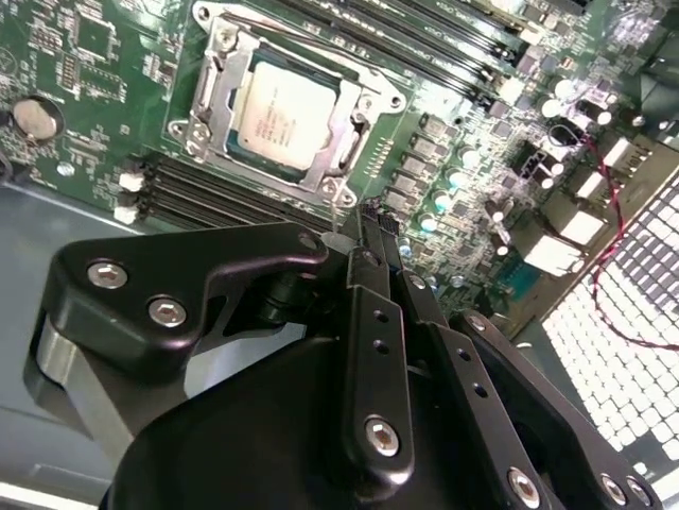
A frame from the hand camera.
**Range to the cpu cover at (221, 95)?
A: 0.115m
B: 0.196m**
B

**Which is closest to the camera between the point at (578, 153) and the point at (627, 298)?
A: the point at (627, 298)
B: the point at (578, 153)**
A

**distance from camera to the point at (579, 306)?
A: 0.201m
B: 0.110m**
A

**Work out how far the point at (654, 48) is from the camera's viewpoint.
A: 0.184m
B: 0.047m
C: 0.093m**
A

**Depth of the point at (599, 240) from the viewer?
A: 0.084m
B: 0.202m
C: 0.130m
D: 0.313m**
B

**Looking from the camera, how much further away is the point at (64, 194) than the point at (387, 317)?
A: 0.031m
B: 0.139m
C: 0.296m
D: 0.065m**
B

